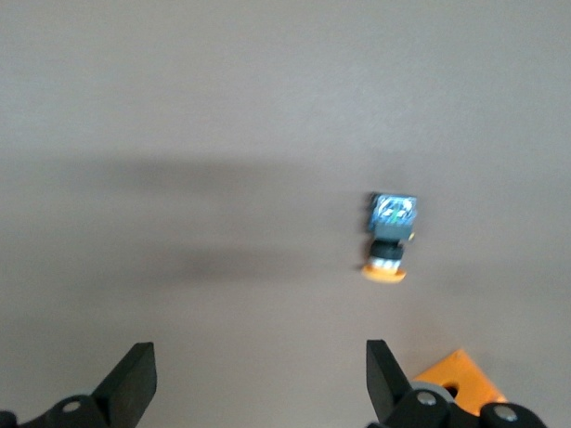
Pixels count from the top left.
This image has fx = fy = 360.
* **point <411, 123> ↔ the button at <389, 236> distance:** 11 cm.
* **the button at <389, 236> camera range:** 32 cm.
* **sensor-to-point <411, 123> distance:** 33 cm.
* **point <195, 26> range from camera:** 31 cm.
